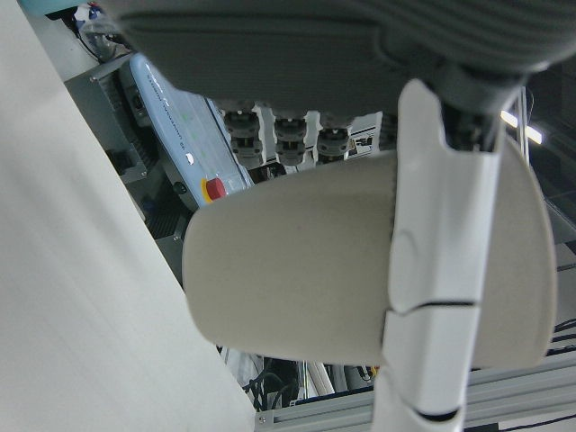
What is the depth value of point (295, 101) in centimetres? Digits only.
9.3

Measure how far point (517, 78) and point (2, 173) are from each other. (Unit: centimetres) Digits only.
27.9

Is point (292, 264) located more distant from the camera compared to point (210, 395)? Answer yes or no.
no

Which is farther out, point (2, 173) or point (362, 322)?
point (2, 173)

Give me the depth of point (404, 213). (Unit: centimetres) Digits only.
8.3

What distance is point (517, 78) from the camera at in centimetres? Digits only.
6.5

